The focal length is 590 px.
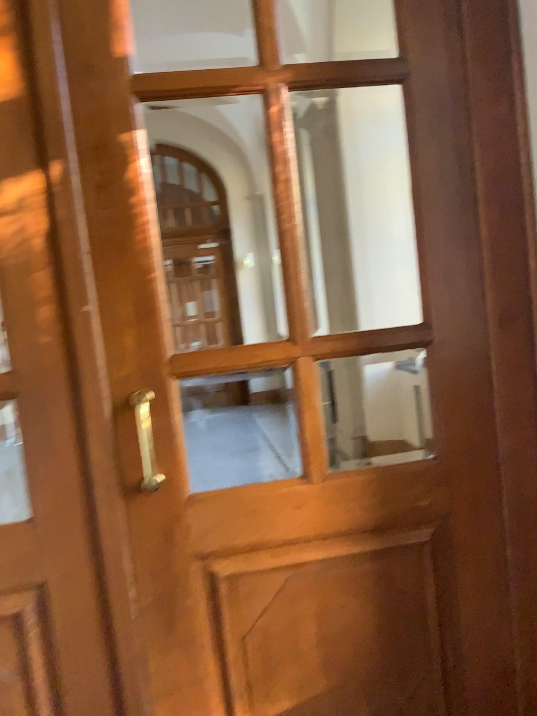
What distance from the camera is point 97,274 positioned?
1473mm

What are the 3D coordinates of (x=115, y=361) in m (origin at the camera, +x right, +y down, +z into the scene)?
(-0.38, 0.03, 1.50)

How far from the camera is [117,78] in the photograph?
1.46 metres

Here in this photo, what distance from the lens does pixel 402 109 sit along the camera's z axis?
5.19ft

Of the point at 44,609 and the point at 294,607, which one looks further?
the point at 294,607

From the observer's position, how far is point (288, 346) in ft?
5.15

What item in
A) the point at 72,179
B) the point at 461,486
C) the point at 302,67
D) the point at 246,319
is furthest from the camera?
the point at 246,319

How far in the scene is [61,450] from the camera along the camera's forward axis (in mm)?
1479

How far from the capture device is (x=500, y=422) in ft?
5.39

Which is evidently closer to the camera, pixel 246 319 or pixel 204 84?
pixel 204 84

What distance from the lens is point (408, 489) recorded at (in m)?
1.63

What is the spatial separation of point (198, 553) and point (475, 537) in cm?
77

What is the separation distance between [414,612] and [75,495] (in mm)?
984

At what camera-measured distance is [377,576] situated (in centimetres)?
165

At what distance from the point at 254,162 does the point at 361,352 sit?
1140 millimetres

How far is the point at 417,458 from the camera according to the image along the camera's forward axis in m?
1.64

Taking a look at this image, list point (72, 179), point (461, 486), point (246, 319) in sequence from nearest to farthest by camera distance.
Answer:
point (72, 179) < point (461, 486) < point (246, 319)

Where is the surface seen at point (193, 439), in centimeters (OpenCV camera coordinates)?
(-20, 24, 159)

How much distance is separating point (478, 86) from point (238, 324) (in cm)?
89

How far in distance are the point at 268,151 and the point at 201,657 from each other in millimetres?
1350

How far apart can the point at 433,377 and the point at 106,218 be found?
956 mm

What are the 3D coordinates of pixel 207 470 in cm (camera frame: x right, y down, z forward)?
(-16, 32, 157)
